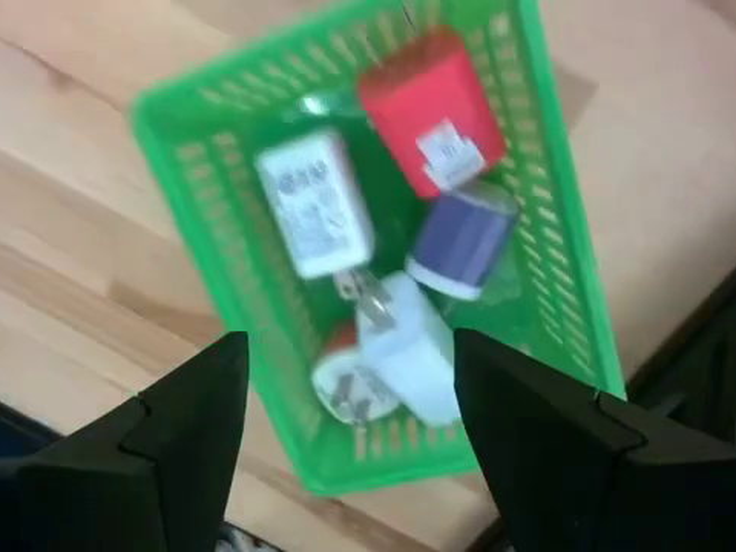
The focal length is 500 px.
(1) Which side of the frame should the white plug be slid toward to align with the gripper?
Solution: left
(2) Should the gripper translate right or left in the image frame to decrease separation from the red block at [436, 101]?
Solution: right
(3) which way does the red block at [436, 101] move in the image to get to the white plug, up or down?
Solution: down
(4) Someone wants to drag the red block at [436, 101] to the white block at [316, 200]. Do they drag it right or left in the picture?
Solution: left
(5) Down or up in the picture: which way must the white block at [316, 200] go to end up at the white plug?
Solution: down
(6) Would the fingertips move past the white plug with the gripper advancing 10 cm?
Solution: yes
